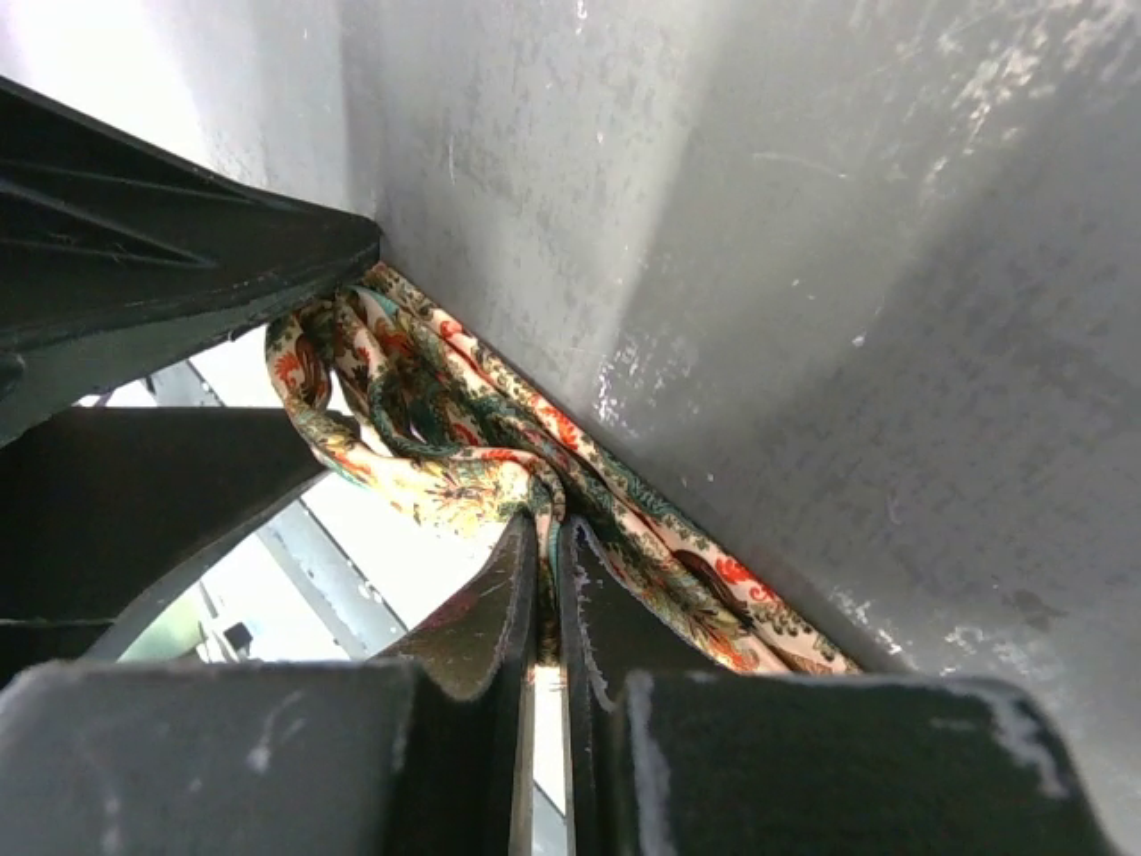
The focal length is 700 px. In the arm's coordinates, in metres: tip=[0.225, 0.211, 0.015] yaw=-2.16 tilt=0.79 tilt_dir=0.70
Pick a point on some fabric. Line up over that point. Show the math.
Fabric: pixel (476, 450)
Spot straight below the gripper: (571, 514)
Offset right in the picture ≈ -0.015 m
Offset up in the picture ≈ 0.017 m
Picture right, in the arm's axes = (cos(yaw), sin(yaw)) = (cos(-2.16), sin(-2.16)) = (-0.556, -0.831)
Picture up, in the arm's axes = (-sin(yaw), cos(yaw)) = (0.831, -0.556)
Move = offset right × picture right + offset up × picture up = -0.015 × (-0.556, -0.831) + 0.017 × (0.831, -0.556) = (0.022, 0.003) m
Goal = tip + move = (0.225, 0.211) + (0.022, 0.003) = (0.247, 0.214) m
Distance to move = √(0.022² + 0.003²) = 0.022 m
Lined up to begin with (within 0.02 m)? 0.022 ≥ 0.02, so no
